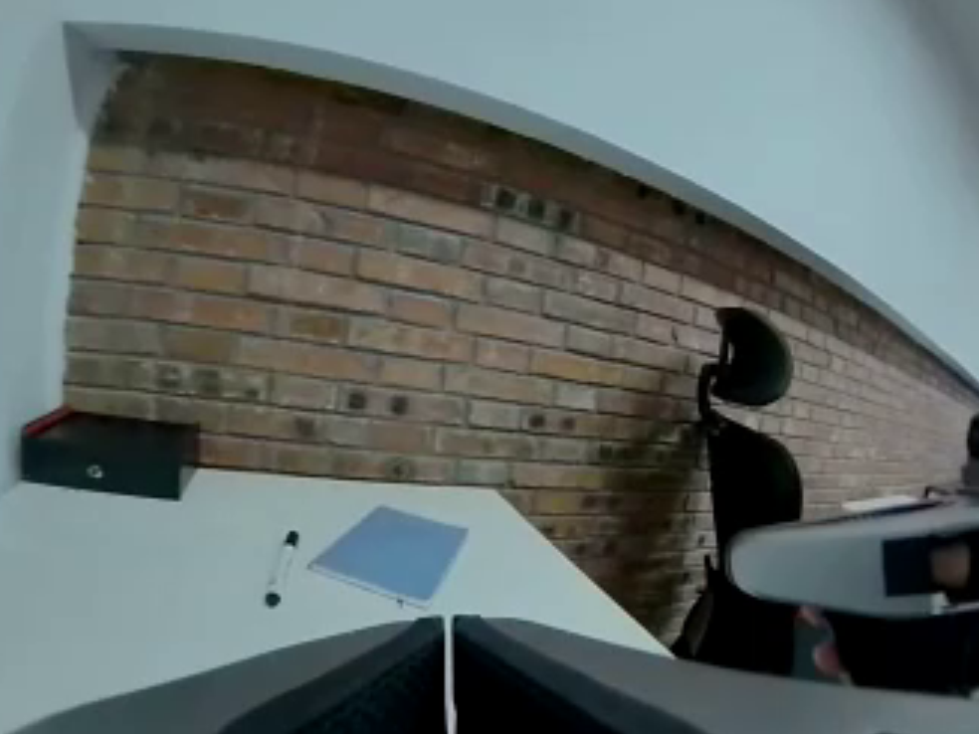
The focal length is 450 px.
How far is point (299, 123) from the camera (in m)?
0.67
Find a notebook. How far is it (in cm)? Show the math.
Position in the image: (395, 553)
Edges: (344, 537), (450, 568)
Span in pixels = sqrt((450 - 344)^2 + (568 - 537)^2) = 110 px
True span: about 14.9 cm
Depth = focal length * true span / span in pixels = 450 * 14.9 / 110 = 61.0 cm
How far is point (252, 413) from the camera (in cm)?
73.8
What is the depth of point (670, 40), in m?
0.68
